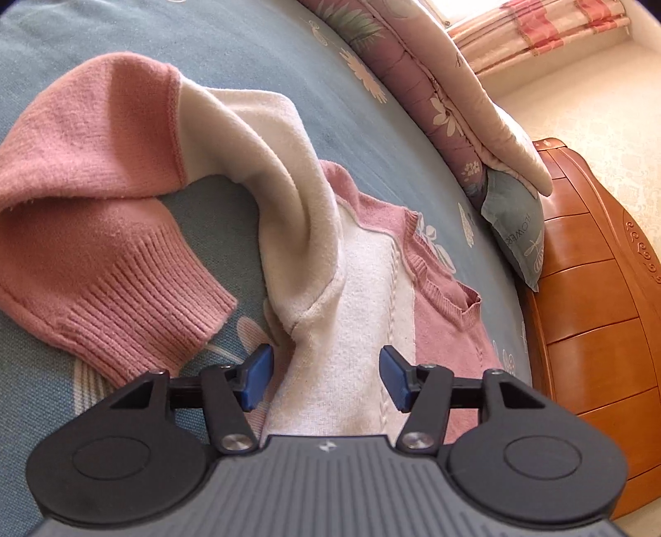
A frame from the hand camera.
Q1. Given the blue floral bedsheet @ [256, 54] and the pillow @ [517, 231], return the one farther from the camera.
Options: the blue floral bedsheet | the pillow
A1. the pillow

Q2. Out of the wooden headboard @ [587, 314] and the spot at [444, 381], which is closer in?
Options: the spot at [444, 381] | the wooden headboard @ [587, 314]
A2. the spot at [444, 381]

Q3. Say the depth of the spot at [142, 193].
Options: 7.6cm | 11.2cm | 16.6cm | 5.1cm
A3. 11.2cm

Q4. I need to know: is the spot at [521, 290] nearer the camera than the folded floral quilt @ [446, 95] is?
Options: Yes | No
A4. No

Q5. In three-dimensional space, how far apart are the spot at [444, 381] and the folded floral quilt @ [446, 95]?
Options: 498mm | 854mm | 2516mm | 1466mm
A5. 854mm

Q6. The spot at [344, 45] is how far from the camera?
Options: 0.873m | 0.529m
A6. 0.529m

